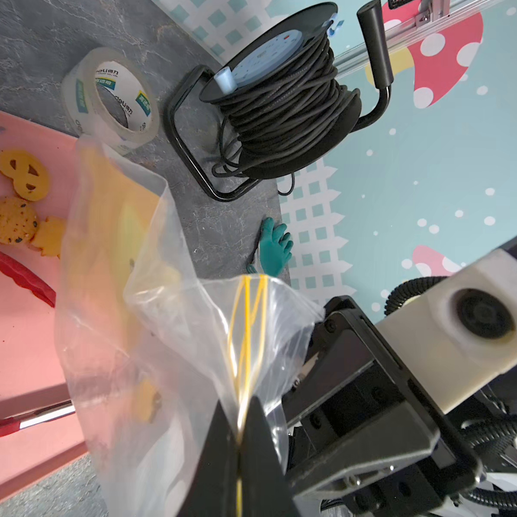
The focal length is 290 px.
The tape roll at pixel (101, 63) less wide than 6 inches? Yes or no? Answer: Yes.
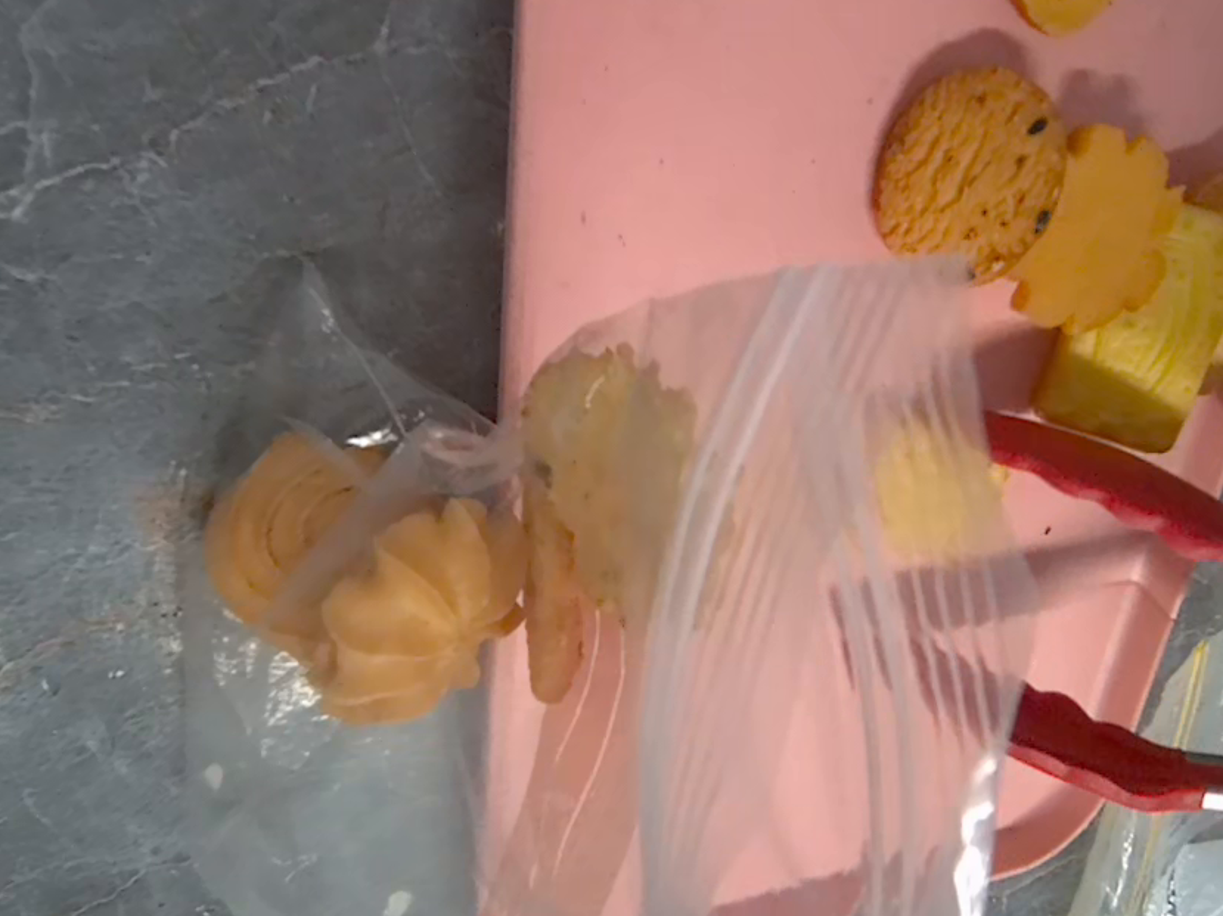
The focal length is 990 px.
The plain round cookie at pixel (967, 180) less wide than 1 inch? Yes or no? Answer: No.
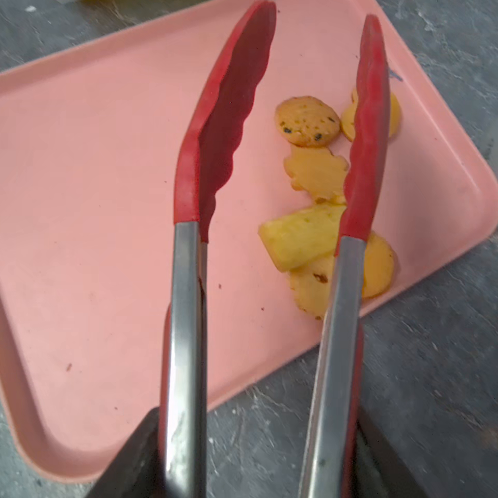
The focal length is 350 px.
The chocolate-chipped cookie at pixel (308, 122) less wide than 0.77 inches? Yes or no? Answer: No.
